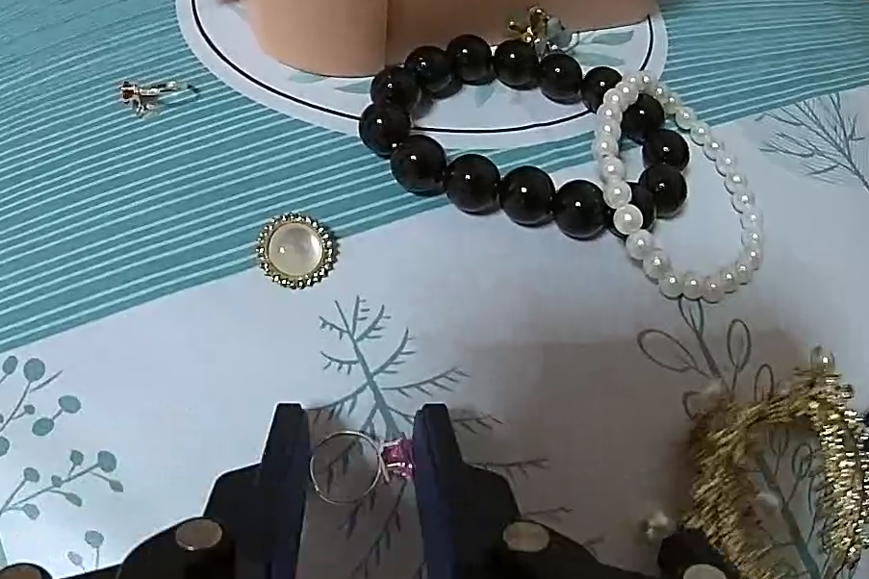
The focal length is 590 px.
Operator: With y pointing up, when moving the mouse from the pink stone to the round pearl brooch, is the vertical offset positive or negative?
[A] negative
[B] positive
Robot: [B]
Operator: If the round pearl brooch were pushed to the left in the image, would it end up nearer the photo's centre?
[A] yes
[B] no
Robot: [B]
